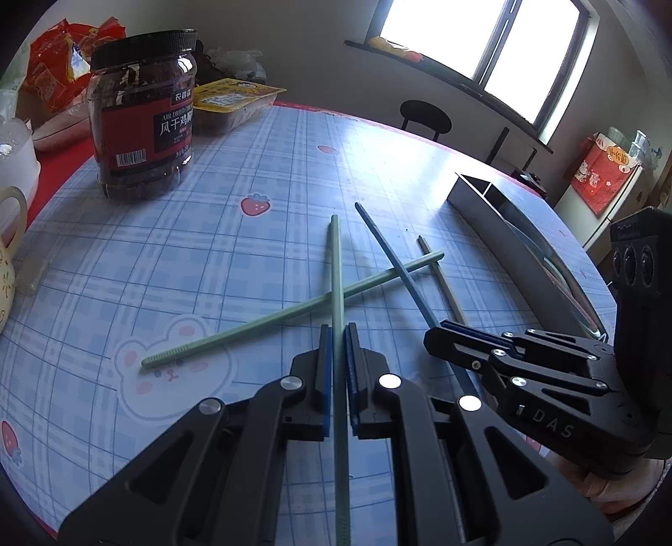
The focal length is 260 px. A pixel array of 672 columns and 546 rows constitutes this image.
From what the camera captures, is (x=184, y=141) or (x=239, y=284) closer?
(x=239, y=284)

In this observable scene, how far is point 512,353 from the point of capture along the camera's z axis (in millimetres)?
111

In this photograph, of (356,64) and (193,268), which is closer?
(193,268)

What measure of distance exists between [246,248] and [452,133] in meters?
1.427

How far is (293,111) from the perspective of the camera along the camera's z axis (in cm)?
40.0

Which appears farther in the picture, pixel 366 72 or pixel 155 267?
pixel 366 72

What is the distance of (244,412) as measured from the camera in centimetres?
6.9

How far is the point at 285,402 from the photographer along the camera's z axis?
71 millimetres

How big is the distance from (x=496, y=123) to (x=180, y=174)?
5.299 feet

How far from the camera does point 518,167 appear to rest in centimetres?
134.2

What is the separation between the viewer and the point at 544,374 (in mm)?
80

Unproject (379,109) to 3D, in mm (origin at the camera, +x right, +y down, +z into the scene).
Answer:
(208, -767, 1061)

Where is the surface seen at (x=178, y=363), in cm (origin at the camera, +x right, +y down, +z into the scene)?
(-7.9, 4.7, 10.6)

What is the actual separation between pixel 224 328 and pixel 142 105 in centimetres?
16.5

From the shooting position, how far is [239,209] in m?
0.190

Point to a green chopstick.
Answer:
[336,269]

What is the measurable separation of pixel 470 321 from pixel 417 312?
2.00 inches

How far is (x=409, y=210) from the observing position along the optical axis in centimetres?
26.0
